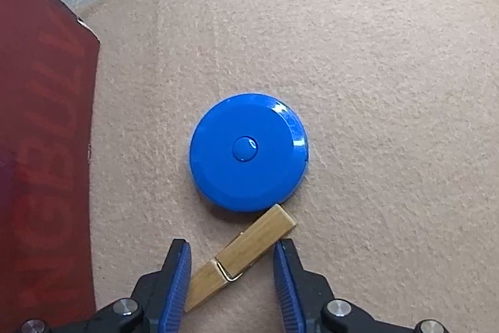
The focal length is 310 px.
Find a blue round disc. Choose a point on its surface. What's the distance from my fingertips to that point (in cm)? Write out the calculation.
Where the fingertips would meet: at (234, 253), depth ≈ 12.9 cm
Blue round disc: at (248, 143), depth ≈ 12.6 cm
Ahead = object depth − fingertip depth = 12.6 − 12.9 = -0.3 cm
Right of the fingertips ≈ 0.6 cm
Down from the fingertips ≈ -4.6 cm
Distance = √(ahead² + right² + down²) = √((-0.3)² + 0.6² + (-4.6)²) = 4.6 cm
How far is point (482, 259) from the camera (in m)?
0.101
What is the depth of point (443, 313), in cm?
10.2
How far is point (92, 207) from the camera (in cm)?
15.7
